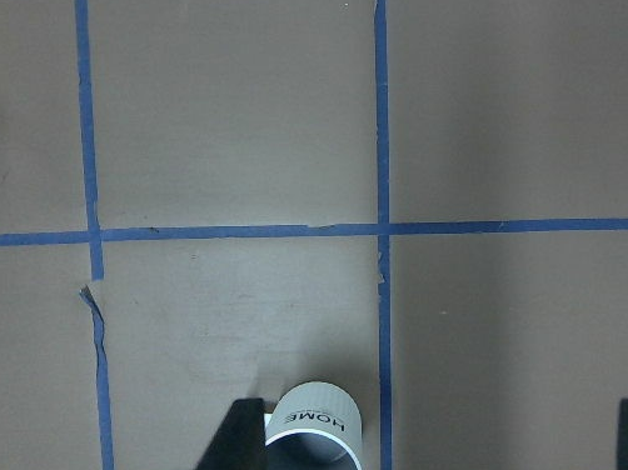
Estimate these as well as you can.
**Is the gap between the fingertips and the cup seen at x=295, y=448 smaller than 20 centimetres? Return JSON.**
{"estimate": false}

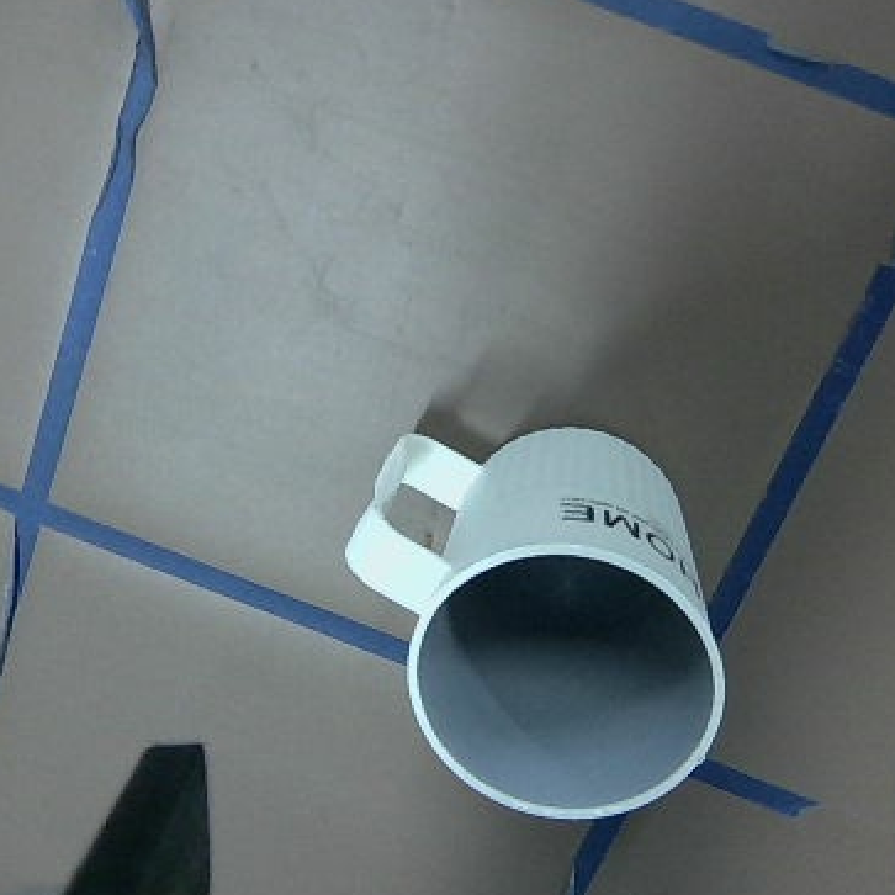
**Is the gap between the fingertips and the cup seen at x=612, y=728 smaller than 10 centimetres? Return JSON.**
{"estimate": false}

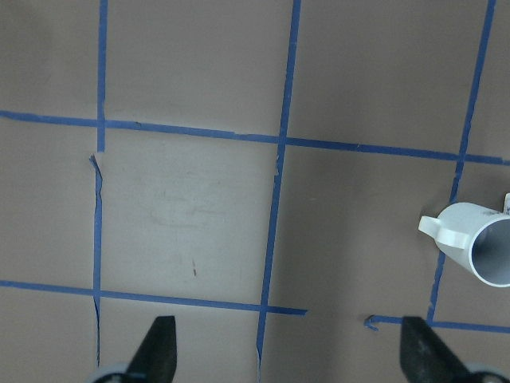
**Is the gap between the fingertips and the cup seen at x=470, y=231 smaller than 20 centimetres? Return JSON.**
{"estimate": false}

